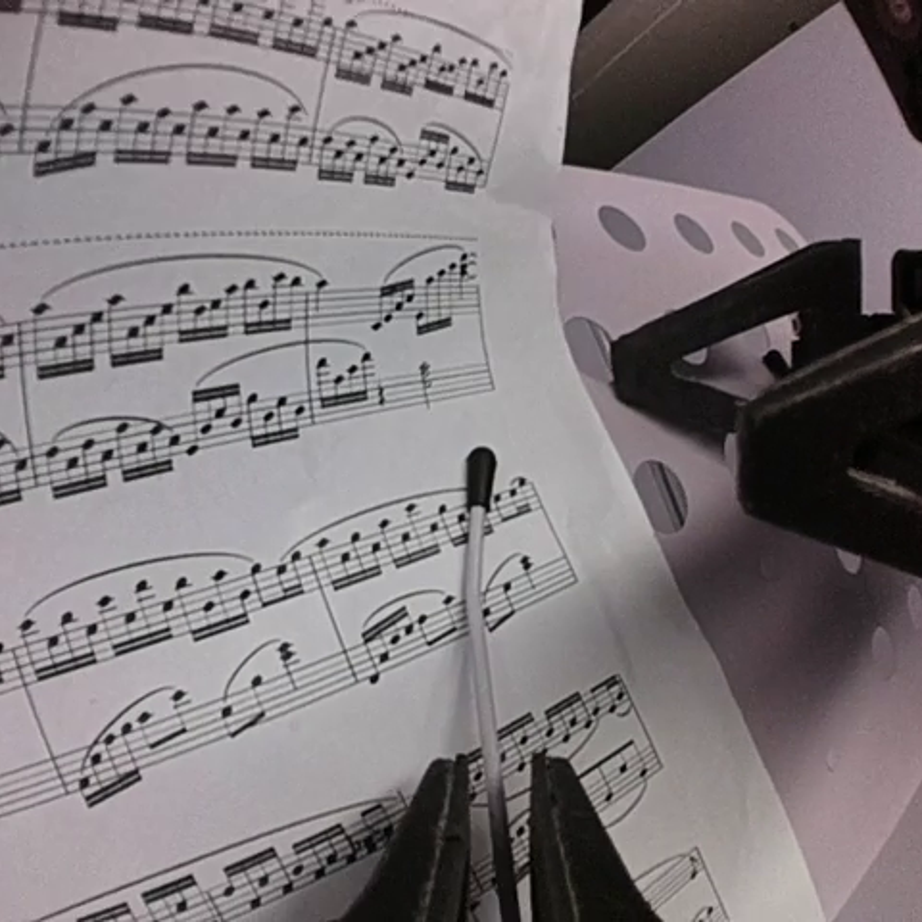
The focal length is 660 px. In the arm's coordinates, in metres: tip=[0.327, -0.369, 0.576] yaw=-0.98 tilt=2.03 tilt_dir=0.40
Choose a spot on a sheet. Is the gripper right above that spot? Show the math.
Sheet: at (223, 254)
Spot straight below the gripper: (499, 783)
Offset right in the picture ≈ -0.016 m
Offset up in the picture ≈ 0.012 m
Picture right, in the arm's axes = (cos(yaw), sin(yaw)) = (cos(-0.98), sin(-0.98)) = (0.557, -0.830)
Picture up, in the arm's axes = (-sin(yaw), cos(yaw)) = (0.830, 0.557)
Move = offset right × picture right + offset up × picture up = -0.016 × (0.557, -0.830) + 0.012 × (0.830, 0.557) = (0.001, 0.020) m
Goal = tip + move = (0.327, -0.369) + (0.001, 0.020) = (0.328, -0.349) m
Length of the move = √(0.001² + 0.020²) = 0.02002 m
Lined up (within 0.02 m)? 0.02002 ≥ 0.02, so no
